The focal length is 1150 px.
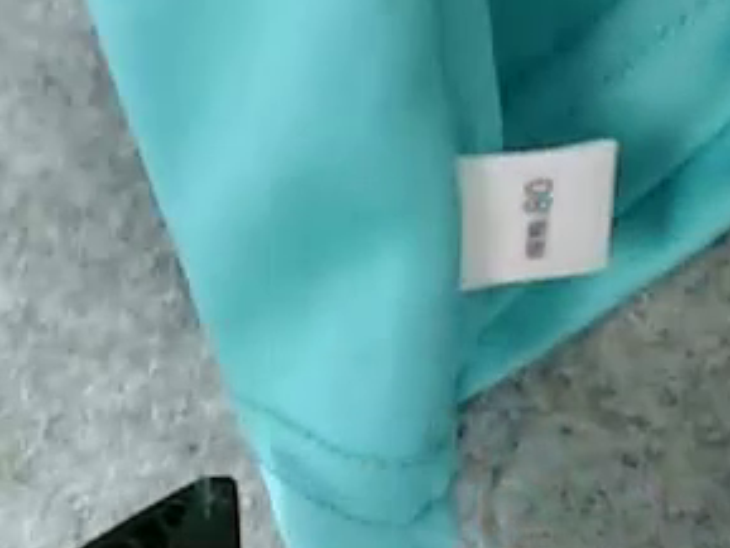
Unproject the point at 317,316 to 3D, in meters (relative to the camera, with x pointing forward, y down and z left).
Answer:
(0.134, 0.005, 0.006)

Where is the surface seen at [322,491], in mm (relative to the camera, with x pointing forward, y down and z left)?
(141, 27, 5)

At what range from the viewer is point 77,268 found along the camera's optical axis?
14.2 centimetres

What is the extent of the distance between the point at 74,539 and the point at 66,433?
1.5 cm

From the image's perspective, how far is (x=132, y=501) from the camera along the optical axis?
0.147m

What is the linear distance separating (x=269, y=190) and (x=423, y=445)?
37mm

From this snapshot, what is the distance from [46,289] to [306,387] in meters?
0.036

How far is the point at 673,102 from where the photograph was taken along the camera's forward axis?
5.30 inches

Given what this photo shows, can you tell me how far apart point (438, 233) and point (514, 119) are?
17 mm

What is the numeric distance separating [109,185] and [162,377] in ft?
0.082

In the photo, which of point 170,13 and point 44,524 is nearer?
point 170,13

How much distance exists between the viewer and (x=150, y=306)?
0.466 feet

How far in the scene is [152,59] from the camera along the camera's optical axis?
127 mm

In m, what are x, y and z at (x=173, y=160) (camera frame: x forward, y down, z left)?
(0.131, -0.013, 0.022)

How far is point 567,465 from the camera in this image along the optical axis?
0.469 ft

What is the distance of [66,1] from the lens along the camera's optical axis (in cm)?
13.5

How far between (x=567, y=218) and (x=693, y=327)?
2.1 centimetres

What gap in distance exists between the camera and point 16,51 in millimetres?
137

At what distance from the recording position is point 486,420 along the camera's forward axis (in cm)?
14.2
